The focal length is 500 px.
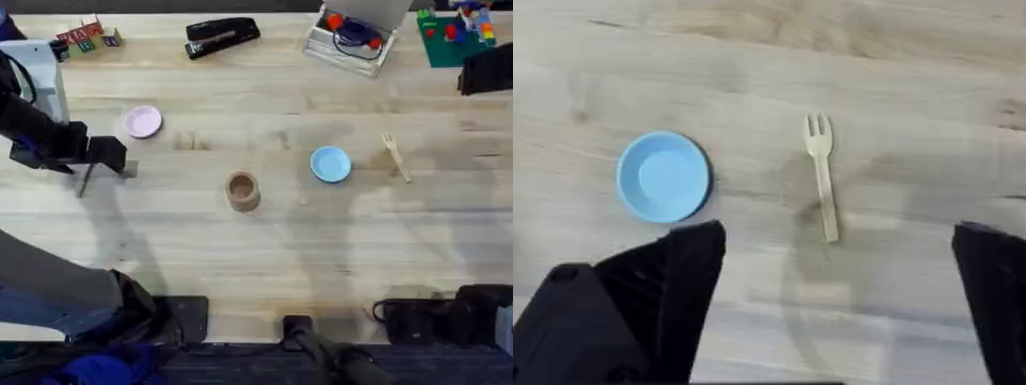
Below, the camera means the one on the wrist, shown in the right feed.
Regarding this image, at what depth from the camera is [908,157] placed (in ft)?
1.415

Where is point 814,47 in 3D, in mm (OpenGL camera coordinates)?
(40, 127, -441)

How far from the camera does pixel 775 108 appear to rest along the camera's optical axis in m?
0.446

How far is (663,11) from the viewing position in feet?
1.503

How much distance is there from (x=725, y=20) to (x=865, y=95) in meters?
0.139

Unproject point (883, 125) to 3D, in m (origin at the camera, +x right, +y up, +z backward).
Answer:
(0.100, 0.059, -0.434)

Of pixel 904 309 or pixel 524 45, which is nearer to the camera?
pixel 904 309

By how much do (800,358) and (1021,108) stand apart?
0.966 feet

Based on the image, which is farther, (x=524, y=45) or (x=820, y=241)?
(x=524, y=45)

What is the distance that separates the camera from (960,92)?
42.5 centimetres

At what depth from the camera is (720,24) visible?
45.2 cm

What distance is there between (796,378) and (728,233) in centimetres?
14.3

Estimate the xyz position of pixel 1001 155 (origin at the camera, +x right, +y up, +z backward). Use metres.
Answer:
(0.204, 0.032, -0.421)

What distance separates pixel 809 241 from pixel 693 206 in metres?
0.104

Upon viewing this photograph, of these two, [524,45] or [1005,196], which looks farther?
[524,45]

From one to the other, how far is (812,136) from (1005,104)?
173mm

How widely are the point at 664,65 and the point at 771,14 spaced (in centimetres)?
10.4

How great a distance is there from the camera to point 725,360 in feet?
1.486

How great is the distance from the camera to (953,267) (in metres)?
0.424

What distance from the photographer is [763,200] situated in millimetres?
448

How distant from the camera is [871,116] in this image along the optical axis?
0.435 metres
